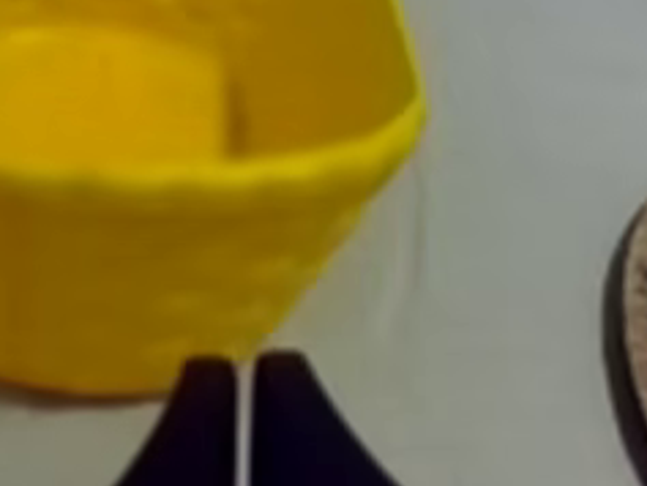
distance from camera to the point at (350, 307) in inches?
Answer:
17 inches.
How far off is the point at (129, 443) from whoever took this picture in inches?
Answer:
14 inches.
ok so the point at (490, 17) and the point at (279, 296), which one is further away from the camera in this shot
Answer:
The point at (490, 17).
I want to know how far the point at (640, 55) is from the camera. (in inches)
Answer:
24 inches.
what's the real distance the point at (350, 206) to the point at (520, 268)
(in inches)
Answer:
6 inches.
